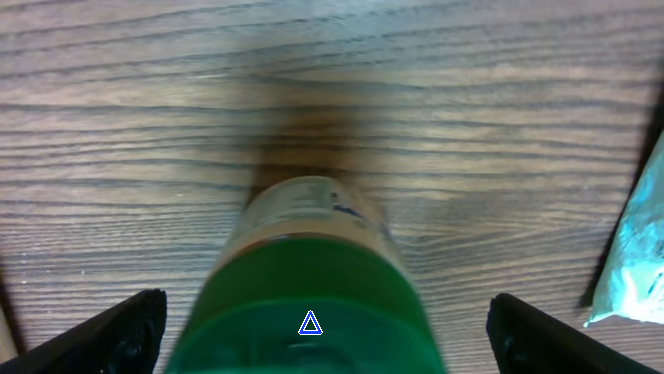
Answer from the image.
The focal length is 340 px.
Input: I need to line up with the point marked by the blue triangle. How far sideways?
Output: 3 mm left
